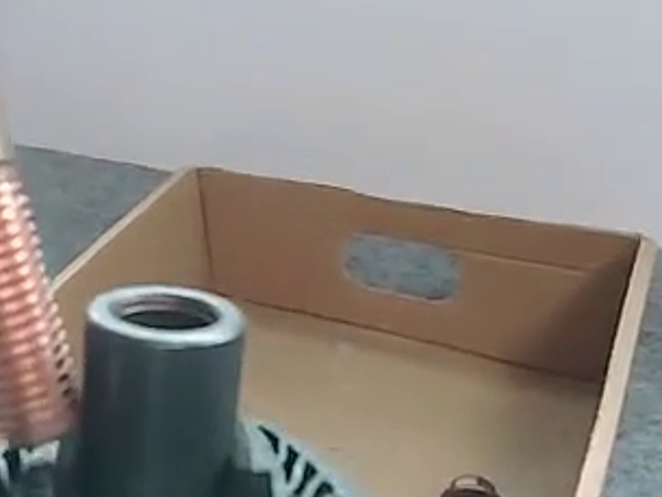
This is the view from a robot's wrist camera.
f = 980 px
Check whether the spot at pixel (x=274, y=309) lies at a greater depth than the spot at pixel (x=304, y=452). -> yes
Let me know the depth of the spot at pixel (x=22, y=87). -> The camera is 57.4 centimetres from the spot at pixel (x=22, y=87).
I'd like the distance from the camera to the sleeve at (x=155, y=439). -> The sleeve at (x=155, y=439) sits about 11.0 centimetres away.
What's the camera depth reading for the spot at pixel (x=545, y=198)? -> About 47.2 centimetres.
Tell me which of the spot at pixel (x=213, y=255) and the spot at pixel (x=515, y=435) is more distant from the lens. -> That's the spot at pixel (x=213, y=255).
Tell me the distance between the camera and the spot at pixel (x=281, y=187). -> That's 39.5 centimetres.
